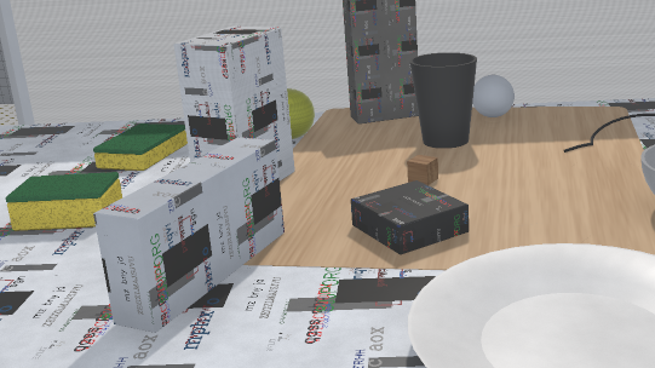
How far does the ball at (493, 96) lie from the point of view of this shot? 102.2 centimeters.
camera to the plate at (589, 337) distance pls 54.0 centimeters.
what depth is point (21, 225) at 81.4 centimeters.
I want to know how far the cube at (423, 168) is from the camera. 83.6 centimeters.
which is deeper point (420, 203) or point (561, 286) Point (420, 203).
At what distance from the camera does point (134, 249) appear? 58.6 centimeters.
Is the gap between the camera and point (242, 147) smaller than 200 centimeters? Yes.
